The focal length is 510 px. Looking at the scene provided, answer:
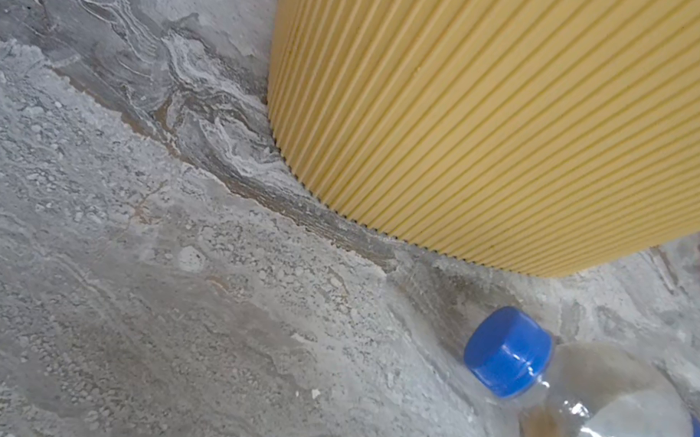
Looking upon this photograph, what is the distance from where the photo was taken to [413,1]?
141 millimetres

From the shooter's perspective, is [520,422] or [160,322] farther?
[520,422]

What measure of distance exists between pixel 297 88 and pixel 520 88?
8.9cm

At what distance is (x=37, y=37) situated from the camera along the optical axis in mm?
213

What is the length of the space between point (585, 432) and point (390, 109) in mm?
129

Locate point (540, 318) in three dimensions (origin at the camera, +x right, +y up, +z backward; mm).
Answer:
(93, -48, -260)

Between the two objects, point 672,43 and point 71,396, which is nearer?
point 672,43

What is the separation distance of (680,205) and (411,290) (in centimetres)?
10.4

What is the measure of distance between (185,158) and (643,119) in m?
0.164

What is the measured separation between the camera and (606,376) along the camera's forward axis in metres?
0.194

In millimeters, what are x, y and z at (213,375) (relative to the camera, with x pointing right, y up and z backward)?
(-52, -56, -188)

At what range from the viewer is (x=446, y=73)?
0.490 ft

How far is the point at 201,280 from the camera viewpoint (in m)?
0.200

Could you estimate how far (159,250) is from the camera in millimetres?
198

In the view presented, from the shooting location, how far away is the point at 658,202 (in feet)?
0.601

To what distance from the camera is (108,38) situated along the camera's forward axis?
22.5 centimetres

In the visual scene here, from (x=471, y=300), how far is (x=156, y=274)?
14.3 centimetres

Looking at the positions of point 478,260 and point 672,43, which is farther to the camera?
point 478,260

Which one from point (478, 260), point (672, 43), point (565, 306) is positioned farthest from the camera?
point (565, 306)

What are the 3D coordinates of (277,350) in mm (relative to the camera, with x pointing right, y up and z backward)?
(-30, -50, -201)

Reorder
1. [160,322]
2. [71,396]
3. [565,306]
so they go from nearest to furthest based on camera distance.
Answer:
1. [71,396]
2. [160,322]
3. [565,306]

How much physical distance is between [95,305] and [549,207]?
0.169m

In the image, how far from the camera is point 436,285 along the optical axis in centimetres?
24.3
